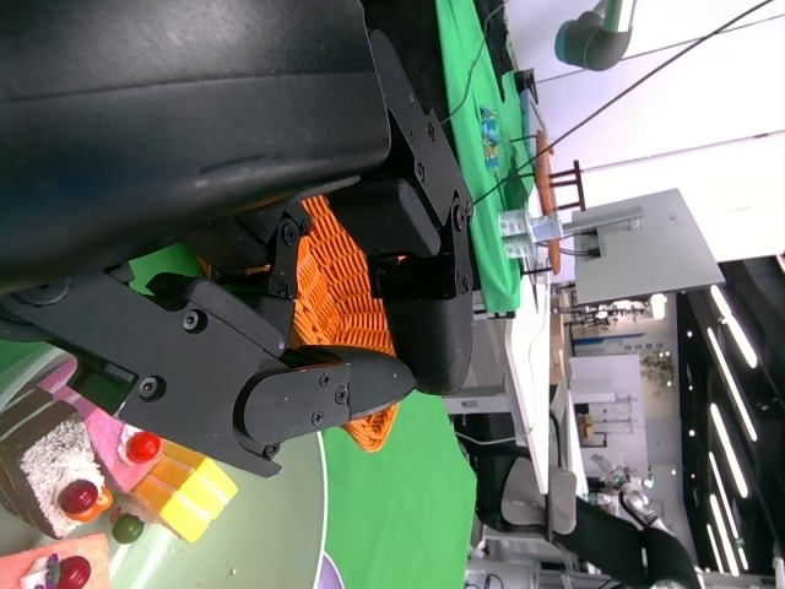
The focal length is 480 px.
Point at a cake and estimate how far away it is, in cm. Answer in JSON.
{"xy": [187, 490], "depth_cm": 22.8}
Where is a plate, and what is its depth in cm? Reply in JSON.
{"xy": [265, 540], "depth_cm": 28.5}
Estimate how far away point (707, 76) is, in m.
1.633
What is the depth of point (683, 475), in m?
4.964
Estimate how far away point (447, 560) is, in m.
0.691
